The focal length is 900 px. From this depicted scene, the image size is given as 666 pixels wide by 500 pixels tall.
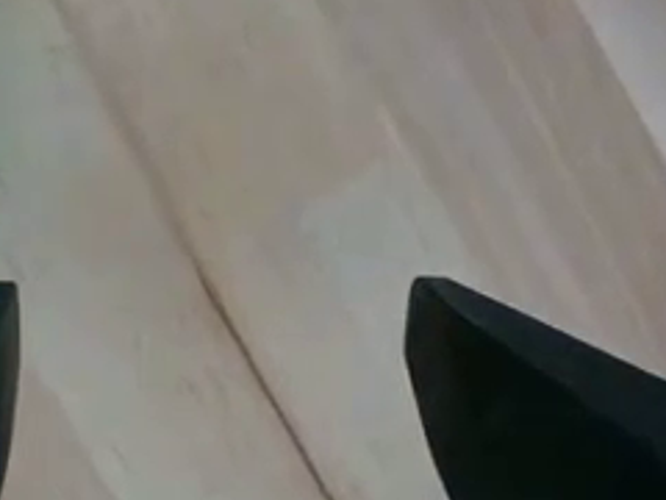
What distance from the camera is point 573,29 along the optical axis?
0.193 meters

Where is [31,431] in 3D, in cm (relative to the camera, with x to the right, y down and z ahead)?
(-6.3, 3.9, 18.6)

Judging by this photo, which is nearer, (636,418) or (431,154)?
(636,418)

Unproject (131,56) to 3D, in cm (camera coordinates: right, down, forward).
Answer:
(-4.0, -3.9, 17.8)

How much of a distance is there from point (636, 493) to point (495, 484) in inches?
0.83

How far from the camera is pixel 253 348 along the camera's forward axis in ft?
0.629

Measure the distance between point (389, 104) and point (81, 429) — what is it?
9.3 cm

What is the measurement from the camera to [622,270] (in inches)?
7.99

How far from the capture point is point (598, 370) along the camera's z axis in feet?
0.285

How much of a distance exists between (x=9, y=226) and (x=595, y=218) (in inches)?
4.75

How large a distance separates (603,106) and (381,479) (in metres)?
0.089

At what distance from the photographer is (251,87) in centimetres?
18.3

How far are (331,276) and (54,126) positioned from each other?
6.5 centimetres

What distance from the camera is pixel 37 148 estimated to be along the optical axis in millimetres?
177

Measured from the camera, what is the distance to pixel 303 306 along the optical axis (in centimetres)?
19.2

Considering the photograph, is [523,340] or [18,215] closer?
[523,340]

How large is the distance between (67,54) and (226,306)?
6.1cm

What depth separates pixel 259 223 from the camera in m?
0.188

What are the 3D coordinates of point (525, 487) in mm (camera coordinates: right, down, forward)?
(17, 21, 88)

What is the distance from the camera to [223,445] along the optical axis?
19.4 cm

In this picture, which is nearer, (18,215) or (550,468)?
(550,468)
